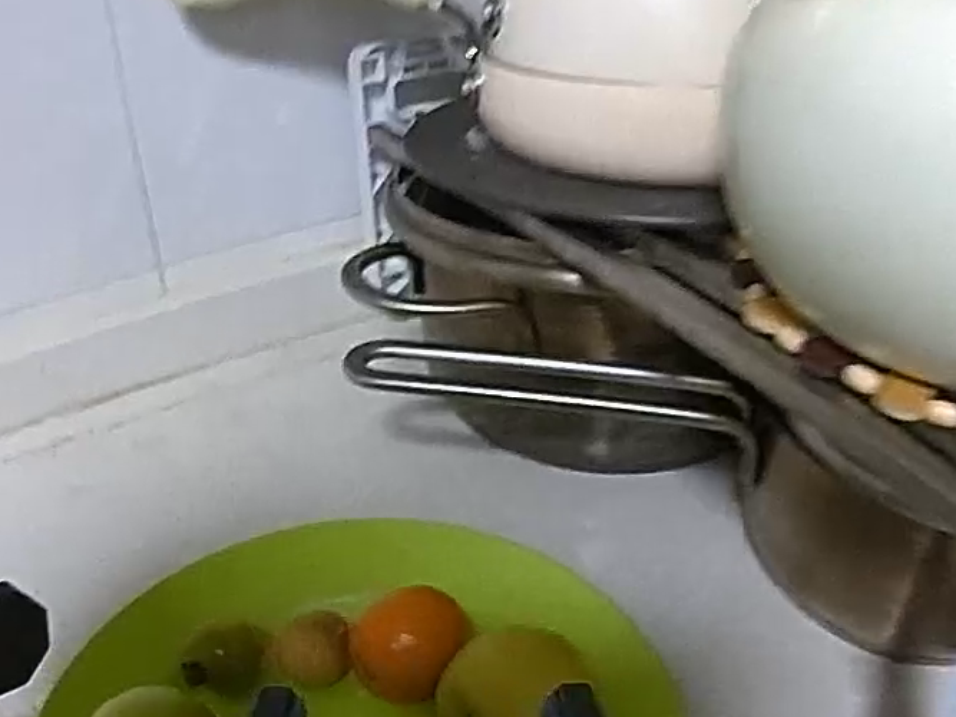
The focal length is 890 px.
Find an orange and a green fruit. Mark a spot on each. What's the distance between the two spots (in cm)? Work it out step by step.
Orange: pixel (406, 640), depth ~ 28.3 cm
Green fruit: pixel (493, 691), depth ~ 25.7 cm
Offset in the image plane ~ 2.9 cm
Depth offset = 28.3 - 25.7 = 2.6 cm
Distance = sqrt(offset in the image plane**2 + depth offset**2) = sqrt(2.9**2 + 2.6**2) = 3.9 cm
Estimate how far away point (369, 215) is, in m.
0.51
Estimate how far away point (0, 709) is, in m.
0.31
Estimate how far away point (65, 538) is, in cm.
39.4
